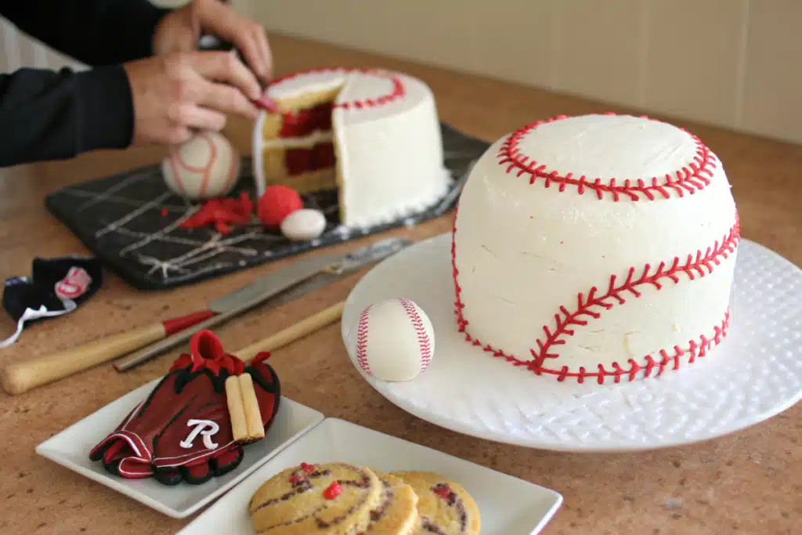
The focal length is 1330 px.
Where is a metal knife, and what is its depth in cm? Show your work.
Position in the image: (272, 291)
Endpoints: (113, 366), (407, 240)
Apparent span = sqrt((407 - 113)^2 + (366 - 240)^2) = 320 px
Real span: about 29.3 cm
Distance from the camera = focal length * real span / apparent span = 1330 * 29.3 / 320 = 121.8 cm
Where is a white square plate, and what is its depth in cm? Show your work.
Position in the image: (154, 490)
Endpoints: (36, 452), (323, 418)
Apparent span = sqrt((323 - 36)^2 + (452 - 418)^2) = 289 px
Real span: about 21.1 cm
Distance from the camera = focal length * real span / apparent span = 1330 * 21.1 / 289 = 97.1 cm
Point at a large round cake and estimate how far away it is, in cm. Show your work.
Position in the image: (596, 248)
Endpoints: (454, 263), (738, 234)
Apparent span = sqrt((738 - 454)^2 + (263 - 234)^2) = 285 px
Real span: about 21.0 cm
Distance from the camera = focal length * real span / apparent span = 1330 * 21.0 / 285 = 98.0 cm
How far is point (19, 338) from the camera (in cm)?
115.9
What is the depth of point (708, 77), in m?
1.57
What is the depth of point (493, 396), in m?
0.96
